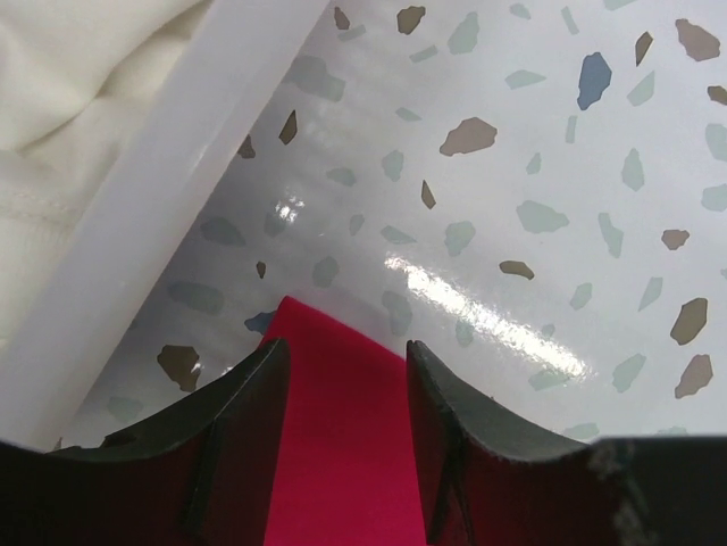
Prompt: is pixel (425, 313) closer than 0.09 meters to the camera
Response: No

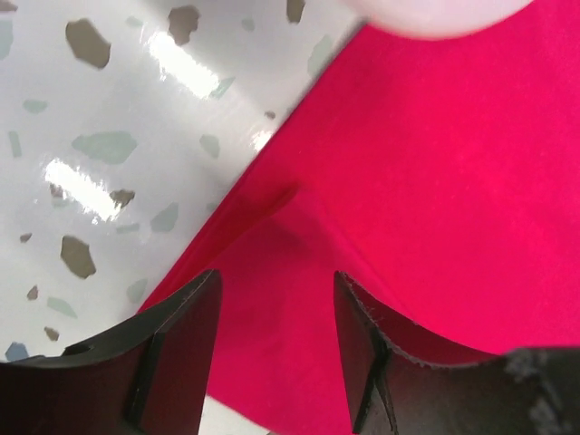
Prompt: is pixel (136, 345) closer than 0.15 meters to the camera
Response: Yes

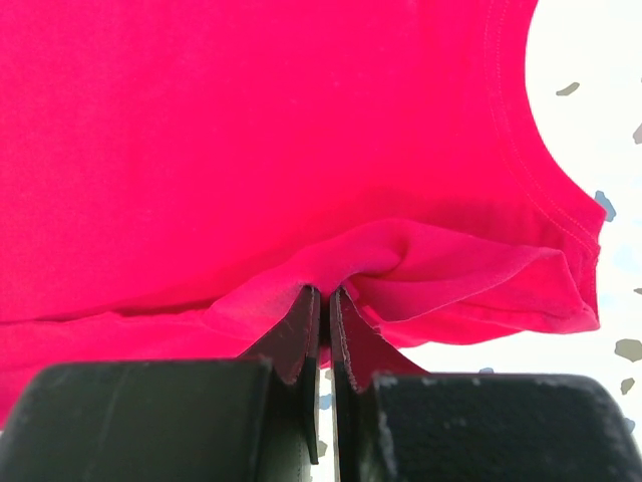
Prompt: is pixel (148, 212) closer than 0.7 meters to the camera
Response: Yes

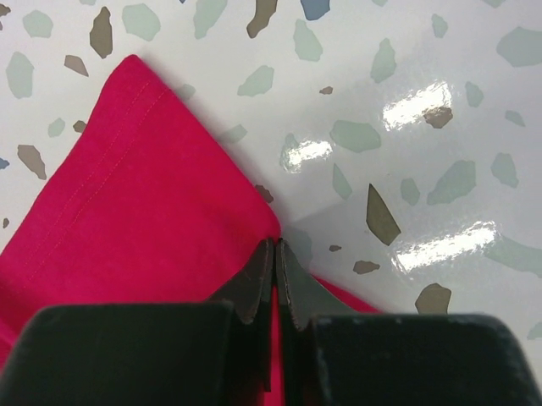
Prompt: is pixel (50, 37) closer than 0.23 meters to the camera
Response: Yes

